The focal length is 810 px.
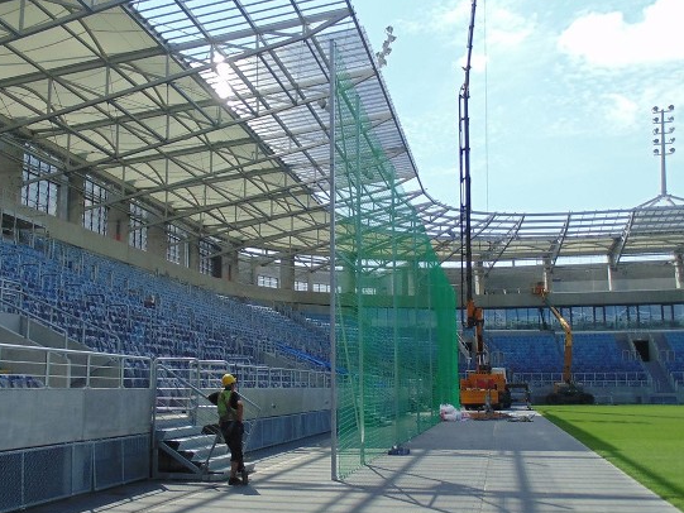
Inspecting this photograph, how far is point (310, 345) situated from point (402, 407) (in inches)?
1126

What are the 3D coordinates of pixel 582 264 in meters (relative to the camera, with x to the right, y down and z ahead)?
(18.82, 0.66, 65.18)

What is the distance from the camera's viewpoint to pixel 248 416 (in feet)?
53.9

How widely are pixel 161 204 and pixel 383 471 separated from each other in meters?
33.5

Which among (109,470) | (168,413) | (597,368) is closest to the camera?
(109,470)

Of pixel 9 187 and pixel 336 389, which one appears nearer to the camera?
pixel 336 389

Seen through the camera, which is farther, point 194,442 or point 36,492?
point 194,442

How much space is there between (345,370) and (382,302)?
7.84ft

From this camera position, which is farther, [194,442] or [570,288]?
[570,288]

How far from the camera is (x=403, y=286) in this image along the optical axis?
61.5ft

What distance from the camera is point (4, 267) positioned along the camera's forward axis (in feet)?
69.2

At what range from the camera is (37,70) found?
2781 centimetres

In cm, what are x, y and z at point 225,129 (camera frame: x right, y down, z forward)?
(-502, -546, 3453)

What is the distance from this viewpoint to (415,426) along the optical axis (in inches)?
850

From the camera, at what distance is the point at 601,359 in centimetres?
5864

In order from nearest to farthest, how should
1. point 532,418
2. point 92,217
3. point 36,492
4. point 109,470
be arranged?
point 36,492 < point 109,470 < point 532,418 < point 92,217

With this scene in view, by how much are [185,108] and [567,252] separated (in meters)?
40.8

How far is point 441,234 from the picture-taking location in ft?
189

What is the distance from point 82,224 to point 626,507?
32664 mm

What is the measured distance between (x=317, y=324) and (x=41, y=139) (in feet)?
95.0

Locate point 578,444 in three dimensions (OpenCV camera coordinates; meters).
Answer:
(5.36, 4.28, 18.81)

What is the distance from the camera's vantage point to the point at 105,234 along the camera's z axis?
40058 mm

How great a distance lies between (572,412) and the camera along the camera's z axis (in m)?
38.2
